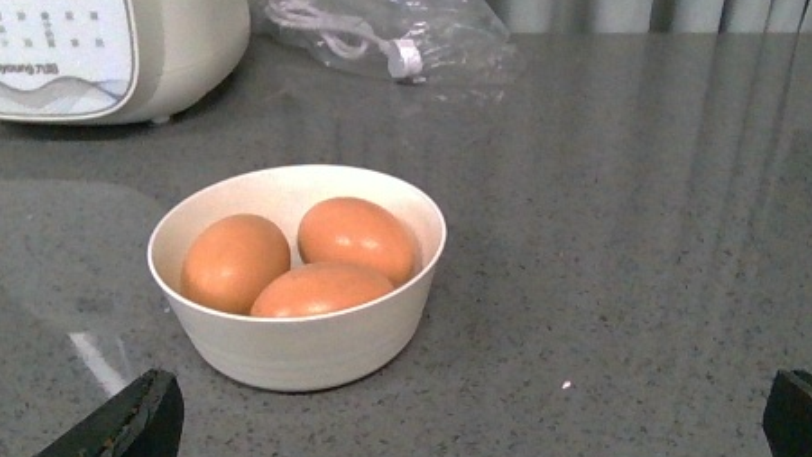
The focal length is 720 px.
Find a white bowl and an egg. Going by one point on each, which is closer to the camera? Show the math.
White bowl: pixel (286, 354), depth ≈ 24.8 cm
Egg: pixel (354, 230), depth ≈ 29.7 cm
Depths: 24.8 < 29.7
Closer to the camera: white bowl
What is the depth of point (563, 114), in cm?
51.4
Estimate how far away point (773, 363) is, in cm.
28.2
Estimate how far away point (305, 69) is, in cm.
59.9
